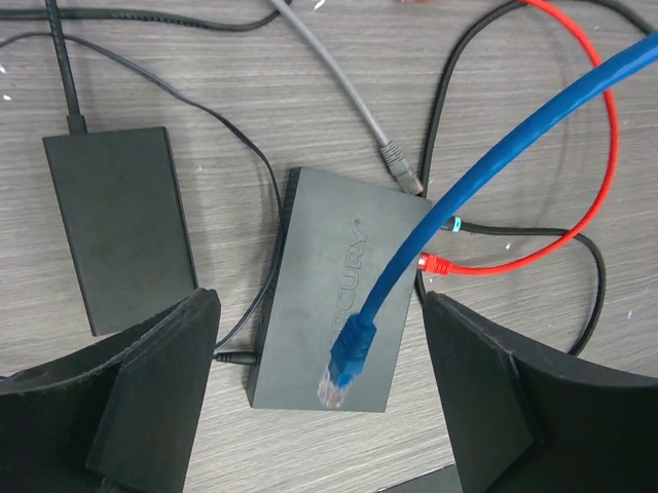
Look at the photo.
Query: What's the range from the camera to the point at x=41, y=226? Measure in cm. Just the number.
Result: 22.6
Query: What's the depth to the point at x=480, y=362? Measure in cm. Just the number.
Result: 9.3
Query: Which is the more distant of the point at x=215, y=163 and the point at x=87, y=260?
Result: point at x=215, y=163
